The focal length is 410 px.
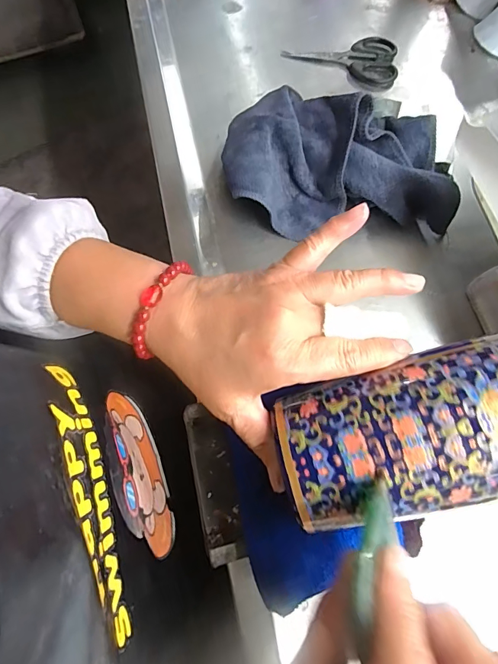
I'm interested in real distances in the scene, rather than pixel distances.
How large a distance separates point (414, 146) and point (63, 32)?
4.772 ft

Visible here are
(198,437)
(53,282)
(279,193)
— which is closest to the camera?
(53,282)

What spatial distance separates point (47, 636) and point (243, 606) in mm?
175

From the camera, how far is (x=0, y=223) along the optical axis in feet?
0.83

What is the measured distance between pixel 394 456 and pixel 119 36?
1574 millimetres

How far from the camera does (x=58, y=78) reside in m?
1.33

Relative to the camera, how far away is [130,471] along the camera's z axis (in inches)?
11.44

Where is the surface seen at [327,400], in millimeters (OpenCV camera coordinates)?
(43, 36, 227)

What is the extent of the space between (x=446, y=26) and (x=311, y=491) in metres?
0.59

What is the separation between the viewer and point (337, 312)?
229mm

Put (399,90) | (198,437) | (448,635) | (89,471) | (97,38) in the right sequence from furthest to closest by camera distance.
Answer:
(97,38)
(399,90)
(198,437)
(89,471)
(448,635)

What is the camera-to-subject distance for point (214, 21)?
1.530ft

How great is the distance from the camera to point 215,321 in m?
0.23

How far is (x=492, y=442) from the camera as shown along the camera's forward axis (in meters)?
0.20

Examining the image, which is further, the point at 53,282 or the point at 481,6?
the point at 481,6

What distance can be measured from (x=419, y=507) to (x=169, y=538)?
0.20 metres

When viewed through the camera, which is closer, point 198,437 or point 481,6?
point 198,437

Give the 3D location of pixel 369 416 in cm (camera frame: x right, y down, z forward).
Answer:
(6.2, 4.2, 21.1)

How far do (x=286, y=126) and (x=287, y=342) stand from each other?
9.83 inches

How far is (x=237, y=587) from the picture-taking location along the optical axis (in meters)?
0.30

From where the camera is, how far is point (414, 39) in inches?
19.95

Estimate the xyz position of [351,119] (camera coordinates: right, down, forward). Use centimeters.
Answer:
(9.0, -18.8, 34.0)

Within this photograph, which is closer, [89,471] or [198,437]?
[89,471]
